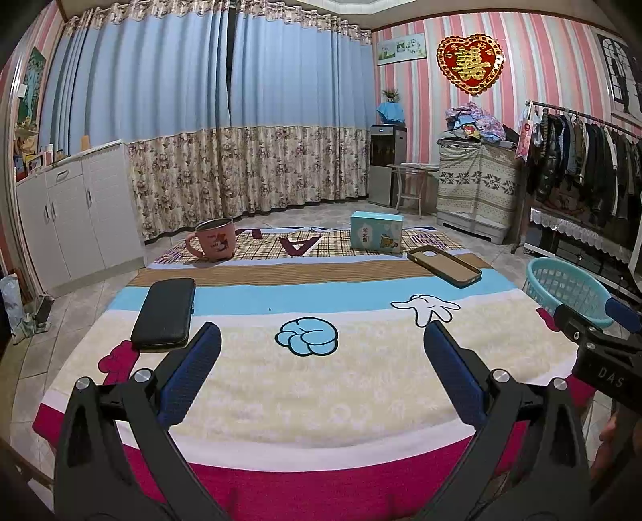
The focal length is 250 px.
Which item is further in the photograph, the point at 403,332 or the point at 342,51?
the point at 342,51

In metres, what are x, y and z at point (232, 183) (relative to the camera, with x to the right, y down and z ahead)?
(-0.874, -0.711, 2.300)

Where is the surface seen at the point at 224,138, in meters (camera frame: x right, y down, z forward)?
(-0.922, -1.118, 2.059)

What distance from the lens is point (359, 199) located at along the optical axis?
3.33m

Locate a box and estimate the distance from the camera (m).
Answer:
(376, 231), 0.501 m

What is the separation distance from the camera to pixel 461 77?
190.0cm

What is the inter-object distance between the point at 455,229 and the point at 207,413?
2519mm

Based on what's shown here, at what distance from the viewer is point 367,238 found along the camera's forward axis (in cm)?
51.2

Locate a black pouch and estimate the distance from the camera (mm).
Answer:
[165,312], 282 mm

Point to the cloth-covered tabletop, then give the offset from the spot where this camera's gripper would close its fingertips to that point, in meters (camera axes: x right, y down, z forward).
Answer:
(321, 384), offset (0.001, 0.088, 0.081)

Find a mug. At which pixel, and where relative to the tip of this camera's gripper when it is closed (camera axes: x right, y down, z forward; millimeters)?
(213, 239), offset (-205, -64, 314)

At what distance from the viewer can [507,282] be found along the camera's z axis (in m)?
0.37

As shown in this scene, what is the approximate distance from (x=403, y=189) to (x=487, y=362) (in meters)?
2.90

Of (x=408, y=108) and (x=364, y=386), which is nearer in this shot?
(x=364, y=386)

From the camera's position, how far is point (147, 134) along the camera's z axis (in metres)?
1.64

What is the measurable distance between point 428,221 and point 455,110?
121.5 centimetres

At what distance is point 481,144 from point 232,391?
2368 mm

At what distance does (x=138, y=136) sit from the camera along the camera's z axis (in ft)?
5.18

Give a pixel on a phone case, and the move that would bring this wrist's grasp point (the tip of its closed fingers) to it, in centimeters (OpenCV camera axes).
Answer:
(443, 265), offset (23.4, -1.4, 30.0)

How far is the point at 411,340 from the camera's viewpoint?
0.26m

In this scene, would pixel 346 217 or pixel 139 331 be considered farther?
pixel 346 217

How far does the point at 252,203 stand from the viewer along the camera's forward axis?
2.55 m
